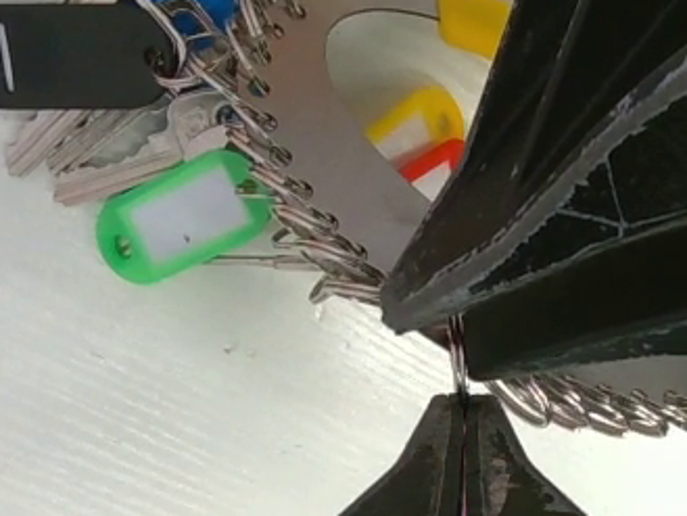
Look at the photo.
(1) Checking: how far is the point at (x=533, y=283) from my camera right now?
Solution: 11.9 centimeters.
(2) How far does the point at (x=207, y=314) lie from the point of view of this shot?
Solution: 22.0 centimeters.
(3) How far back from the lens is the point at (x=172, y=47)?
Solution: 19.1 centimeters.
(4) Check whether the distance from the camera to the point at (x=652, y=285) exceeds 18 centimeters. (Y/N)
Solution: N.
